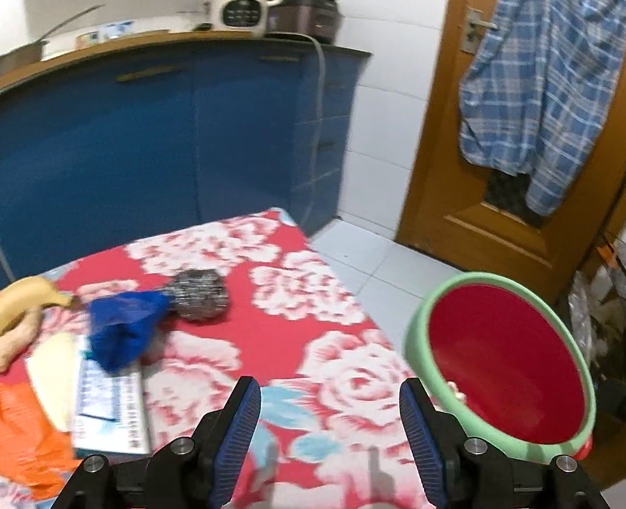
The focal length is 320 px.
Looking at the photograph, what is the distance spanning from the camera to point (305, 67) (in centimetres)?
84.3

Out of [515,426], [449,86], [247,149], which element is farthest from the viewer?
[449,86]

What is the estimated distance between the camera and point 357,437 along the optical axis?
0.18m

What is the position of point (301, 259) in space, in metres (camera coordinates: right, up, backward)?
(-0.012, -0.005, -0.336)

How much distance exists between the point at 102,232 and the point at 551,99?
123.8 cm

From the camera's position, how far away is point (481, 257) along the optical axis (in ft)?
3.86

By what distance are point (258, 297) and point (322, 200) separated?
3.480 feet

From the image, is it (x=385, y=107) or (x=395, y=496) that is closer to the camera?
(x=395, y=496)

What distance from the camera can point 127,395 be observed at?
17.2cm

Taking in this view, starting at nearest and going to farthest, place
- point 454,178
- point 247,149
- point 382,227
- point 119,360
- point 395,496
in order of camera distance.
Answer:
1. point 395,496
2. point 119,360
3. point 247,149
4. point 454,178
5. point 382,227

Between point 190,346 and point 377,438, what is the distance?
158 mm

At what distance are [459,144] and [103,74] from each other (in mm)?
1081

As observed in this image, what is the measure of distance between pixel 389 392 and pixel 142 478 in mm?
191

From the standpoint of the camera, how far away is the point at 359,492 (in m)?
0.15

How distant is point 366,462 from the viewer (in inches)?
6.63

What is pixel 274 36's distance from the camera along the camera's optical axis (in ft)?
2.79

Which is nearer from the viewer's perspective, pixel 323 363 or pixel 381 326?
pixel 323 363

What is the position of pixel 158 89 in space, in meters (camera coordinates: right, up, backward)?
(-0.300, 0.332, -0.511)

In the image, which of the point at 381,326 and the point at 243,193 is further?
the point at 381,326

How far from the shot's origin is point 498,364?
0.40 meters

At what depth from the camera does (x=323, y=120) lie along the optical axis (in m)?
1.06

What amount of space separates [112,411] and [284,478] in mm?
118

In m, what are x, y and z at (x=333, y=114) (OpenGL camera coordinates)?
(0.069, 0.520, -1.099)
